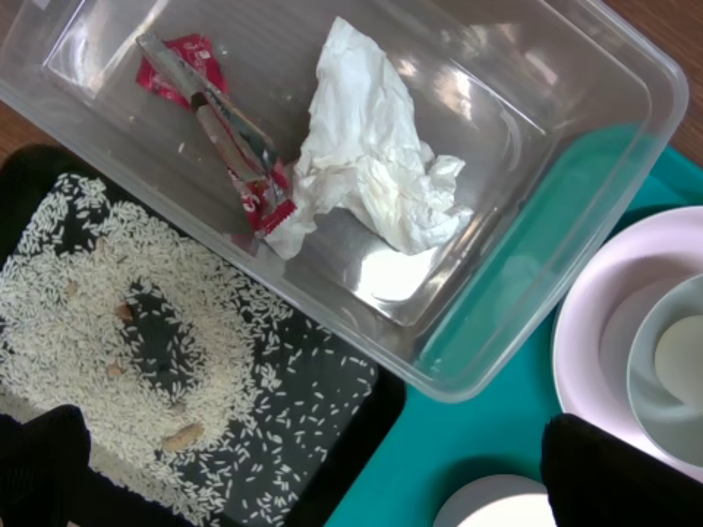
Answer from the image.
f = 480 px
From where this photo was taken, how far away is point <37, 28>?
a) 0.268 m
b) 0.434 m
a) 0.268 m
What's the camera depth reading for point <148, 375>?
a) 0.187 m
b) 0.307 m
b) 0.307 m
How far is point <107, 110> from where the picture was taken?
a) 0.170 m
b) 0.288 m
b) 0.288 m
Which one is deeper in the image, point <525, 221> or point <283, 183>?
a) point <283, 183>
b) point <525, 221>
b) point <525, 221>
